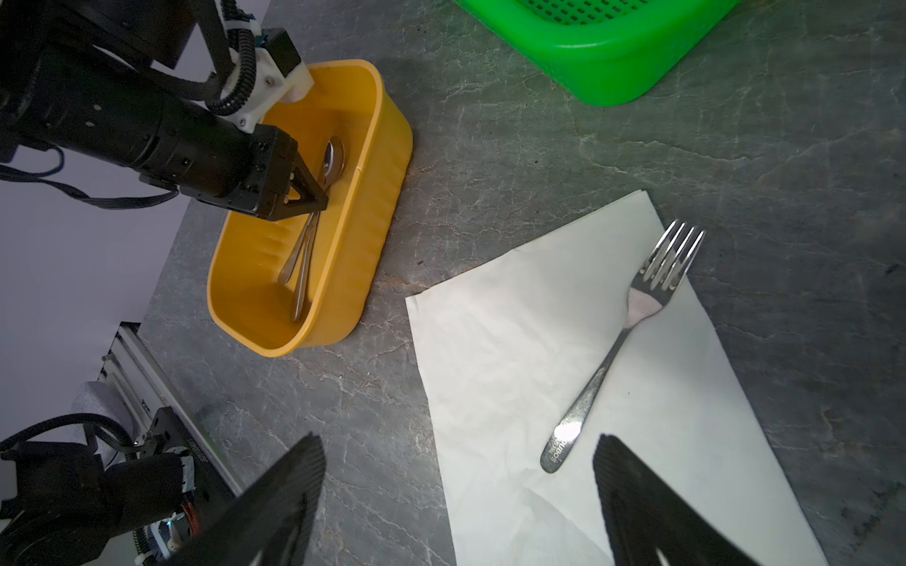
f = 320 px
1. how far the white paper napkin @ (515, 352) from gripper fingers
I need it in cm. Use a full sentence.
Right now, the white paper napkin @ (515, 352) is 14.0 centimetres from the gripper tips.
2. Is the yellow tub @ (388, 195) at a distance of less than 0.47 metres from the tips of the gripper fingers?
Yes
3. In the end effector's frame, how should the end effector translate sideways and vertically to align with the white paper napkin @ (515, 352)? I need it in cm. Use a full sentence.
To line the gripper up with the white paper napkin @ (515, 352) in its own frame, it should move 4.4 centimetres to the right and 6.3 centimetres down.
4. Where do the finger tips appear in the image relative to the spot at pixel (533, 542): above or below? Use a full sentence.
The finger tips appear above the spot at pixel (533, 542) in the image.
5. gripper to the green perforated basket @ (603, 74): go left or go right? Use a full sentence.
In this image, the green perforated basket @ (603, 74) sits on the gripper's right.
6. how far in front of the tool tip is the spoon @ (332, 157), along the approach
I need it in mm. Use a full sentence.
Measured along the approach axis, the fingertips are short of the spoon @ (332, 157) by 301 millimetres.
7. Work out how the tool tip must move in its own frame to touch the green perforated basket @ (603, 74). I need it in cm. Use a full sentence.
Measured from the fingertips in the tool frame, the green perforated basket @ (603, 74) lies 8.9 centimetres to the right, 10.0 centimetres up and 15.3 centimetres forward.
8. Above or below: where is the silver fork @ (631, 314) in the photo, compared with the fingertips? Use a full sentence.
In the photo, the silver fork @ (631, 314) is above the fingertips.
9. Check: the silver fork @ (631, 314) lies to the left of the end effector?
No
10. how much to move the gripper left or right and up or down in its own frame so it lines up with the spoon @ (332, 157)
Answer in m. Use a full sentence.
The alignment correction needed for the spoon @ (332, 157) in gripper coordinates is 0.131 metres to the left and 0.036 metres up.
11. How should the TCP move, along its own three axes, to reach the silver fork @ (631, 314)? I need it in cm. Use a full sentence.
The hand-frame displacement from the fingertips to the silver fork @ (631, 314) is 11.1 centimetres to the right, 2.4 centimetres down and 10.4 centimetres forward.
